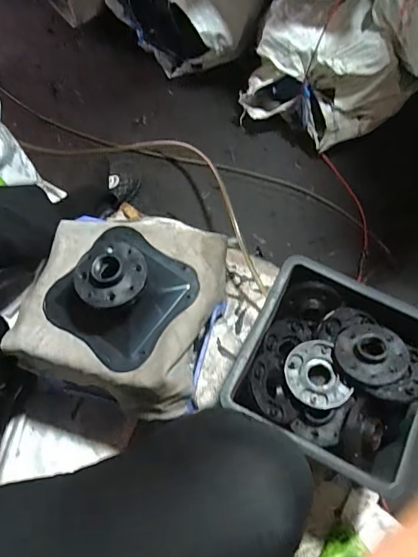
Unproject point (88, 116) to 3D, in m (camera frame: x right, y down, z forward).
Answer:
(-0.328, -0.442, 1.187)

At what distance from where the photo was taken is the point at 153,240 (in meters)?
0.678

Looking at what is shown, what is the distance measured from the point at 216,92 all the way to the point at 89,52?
1.597 feet

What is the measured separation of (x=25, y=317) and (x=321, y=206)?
0.662m

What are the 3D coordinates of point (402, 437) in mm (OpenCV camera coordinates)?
(261, 214, 585)

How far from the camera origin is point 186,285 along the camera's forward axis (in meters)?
0.637

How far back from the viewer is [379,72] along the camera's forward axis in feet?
2.904

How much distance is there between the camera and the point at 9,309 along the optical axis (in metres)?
0.865

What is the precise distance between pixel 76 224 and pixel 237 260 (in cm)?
36.5

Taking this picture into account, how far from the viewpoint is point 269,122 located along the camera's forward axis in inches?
41.41

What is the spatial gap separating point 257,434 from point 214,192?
27.49 inches

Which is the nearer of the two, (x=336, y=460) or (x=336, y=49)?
(x=336, y=460)

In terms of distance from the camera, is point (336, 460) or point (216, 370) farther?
point (216, 370)

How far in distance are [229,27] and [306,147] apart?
1.057 ft

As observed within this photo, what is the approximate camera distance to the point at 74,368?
605mm

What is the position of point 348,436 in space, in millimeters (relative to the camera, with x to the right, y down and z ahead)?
(185, 210, 580)

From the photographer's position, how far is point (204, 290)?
0.647 metres

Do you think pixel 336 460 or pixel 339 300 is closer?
pixel 336 460

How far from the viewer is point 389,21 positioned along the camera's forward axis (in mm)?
822

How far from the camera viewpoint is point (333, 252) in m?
0.938

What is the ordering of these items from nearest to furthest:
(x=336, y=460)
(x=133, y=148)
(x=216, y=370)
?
(x=336, y=460)
(x=216, y=370)
(x=133, y=148)

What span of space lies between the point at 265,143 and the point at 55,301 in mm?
684

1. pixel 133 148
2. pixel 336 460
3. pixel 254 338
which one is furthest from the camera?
pixel 133 148
